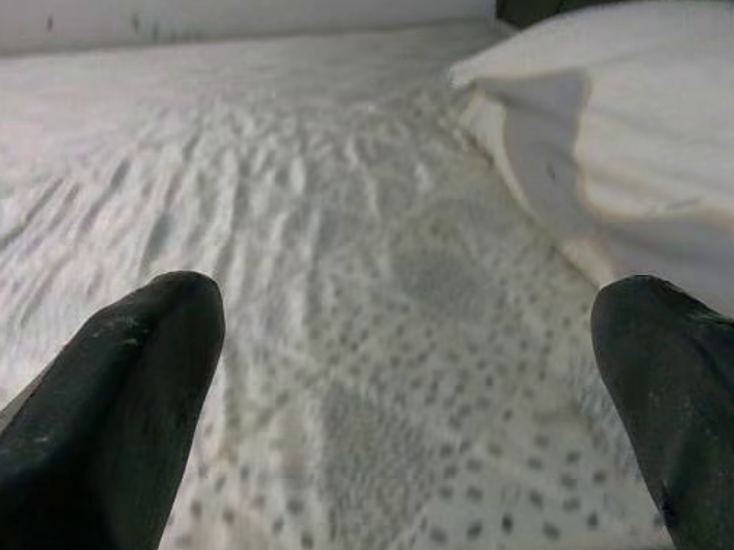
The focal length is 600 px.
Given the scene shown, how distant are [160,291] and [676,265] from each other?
12.04 inches

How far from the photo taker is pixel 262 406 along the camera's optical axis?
355mm

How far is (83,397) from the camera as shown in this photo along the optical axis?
2.50 inches

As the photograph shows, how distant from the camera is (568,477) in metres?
0.301

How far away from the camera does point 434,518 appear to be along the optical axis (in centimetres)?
28.6

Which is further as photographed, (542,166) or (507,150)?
(507,150)

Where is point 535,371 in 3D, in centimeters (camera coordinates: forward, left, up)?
(37.1, -10.6, -6.1)

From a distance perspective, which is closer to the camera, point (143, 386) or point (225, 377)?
point (143, 386)

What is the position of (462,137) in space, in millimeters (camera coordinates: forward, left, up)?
(739, -120, 172)

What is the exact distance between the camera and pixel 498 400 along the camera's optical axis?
0.349 metres

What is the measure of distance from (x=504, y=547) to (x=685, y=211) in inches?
7.91

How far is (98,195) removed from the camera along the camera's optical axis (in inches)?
25.13

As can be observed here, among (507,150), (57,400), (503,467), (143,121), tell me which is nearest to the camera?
(57,400)

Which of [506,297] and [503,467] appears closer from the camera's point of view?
[503,467]

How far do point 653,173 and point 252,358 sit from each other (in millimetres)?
276

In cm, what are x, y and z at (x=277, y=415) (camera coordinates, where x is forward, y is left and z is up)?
(34.9, 5.2, -8.2)

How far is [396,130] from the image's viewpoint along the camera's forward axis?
0.772 m

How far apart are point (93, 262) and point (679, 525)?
0.520 meters

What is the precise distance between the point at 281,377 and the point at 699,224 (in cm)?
25.5

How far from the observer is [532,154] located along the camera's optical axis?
1.657 ft

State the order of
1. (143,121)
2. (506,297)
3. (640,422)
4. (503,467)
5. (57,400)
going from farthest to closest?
1. (143,121)
2. (506,297)
3. (503,467)
4. (640,422)
5. (57,400)

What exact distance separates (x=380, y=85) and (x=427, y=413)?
2.394ft

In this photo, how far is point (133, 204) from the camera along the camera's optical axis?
2.018 feet
